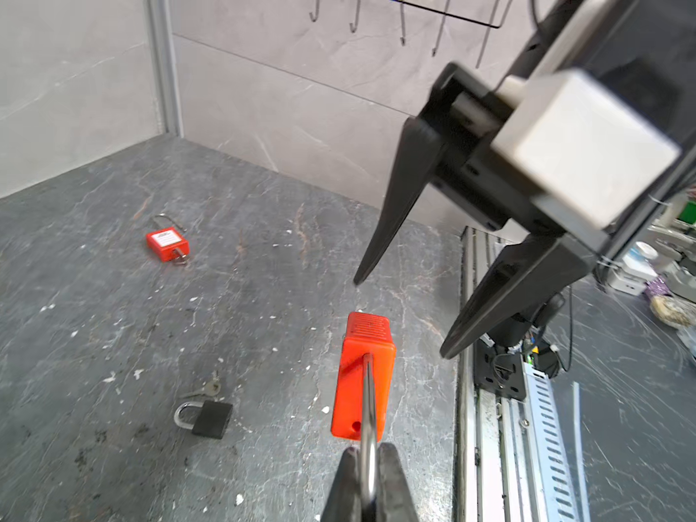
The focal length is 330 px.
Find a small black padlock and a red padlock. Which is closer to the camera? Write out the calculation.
Small black padlock: at (210, 423), depth ≈ 32.5 cm
Red padlock: at (168, 243), depth ≈ 47.5 cm
Depths: 32.5 < 47.5
Closer: small black padlock
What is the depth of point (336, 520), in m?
0.07
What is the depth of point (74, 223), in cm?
48.9
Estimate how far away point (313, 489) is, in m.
0.32
